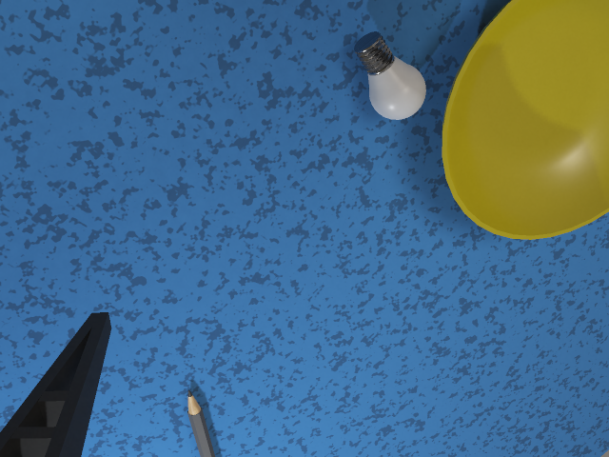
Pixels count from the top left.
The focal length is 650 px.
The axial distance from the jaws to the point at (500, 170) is 0.273 m.
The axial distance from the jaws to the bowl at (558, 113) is 0.289 m.
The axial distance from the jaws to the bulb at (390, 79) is 0.236 m.
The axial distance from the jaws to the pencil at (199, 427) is 0.201 m.
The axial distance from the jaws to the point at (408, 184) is 0.263 m.
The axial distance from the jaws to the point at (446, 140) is 0.229 m.
